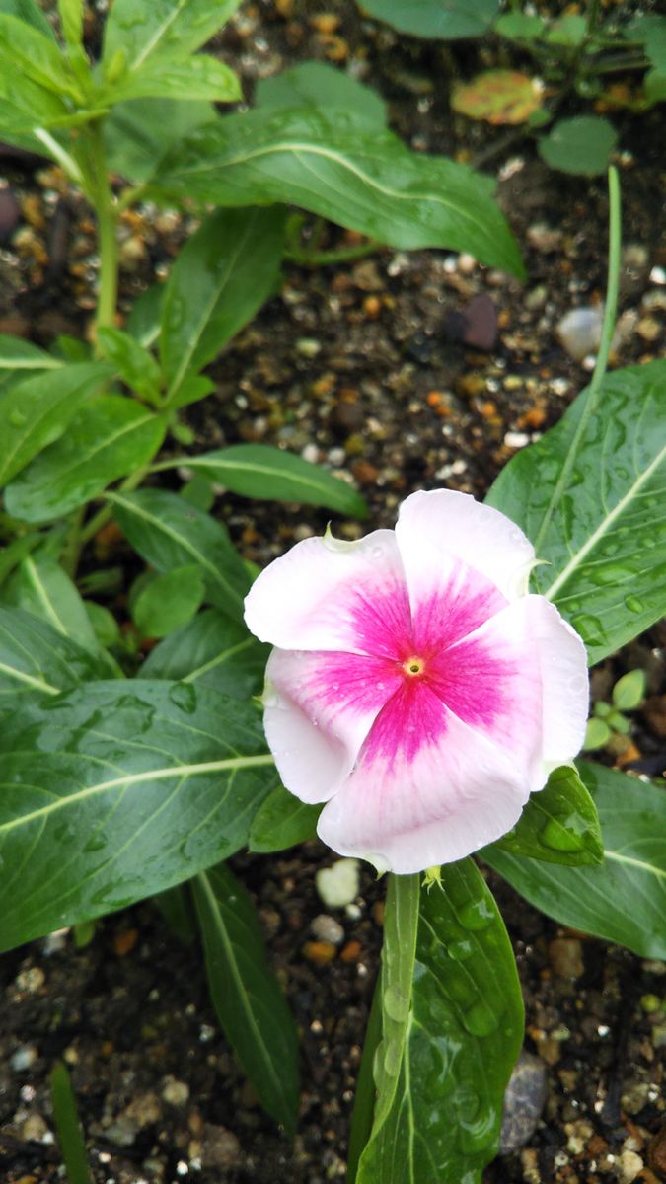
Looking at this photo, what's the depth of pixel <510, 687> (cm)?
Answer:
16 centimeters.
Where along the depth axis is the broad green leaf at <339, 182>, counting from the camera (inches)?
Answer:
8 inches.
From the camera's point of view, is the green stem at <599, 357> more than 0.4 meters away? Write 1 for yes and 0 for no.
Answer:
0
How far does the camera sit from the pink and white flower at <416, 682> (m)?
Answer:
0.16 meters.
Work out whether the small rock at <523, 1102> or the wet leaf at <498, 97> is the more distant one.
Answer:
The wet leaf.
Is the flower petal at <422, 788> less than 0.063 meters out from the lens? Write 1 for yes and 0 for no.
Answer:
0
